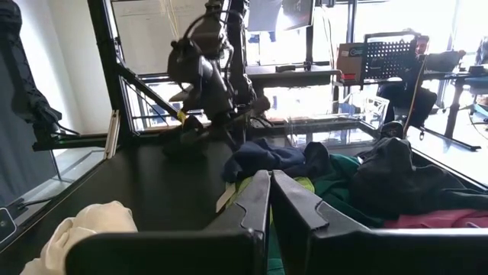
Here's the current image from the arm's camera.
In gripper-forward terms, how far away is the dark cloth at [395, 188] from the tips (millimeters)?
About 183 mm.
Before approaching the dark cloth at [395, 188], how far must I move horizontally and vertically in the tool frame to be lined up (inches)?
The gripper should go 7.1 in right and 4.7 in down.
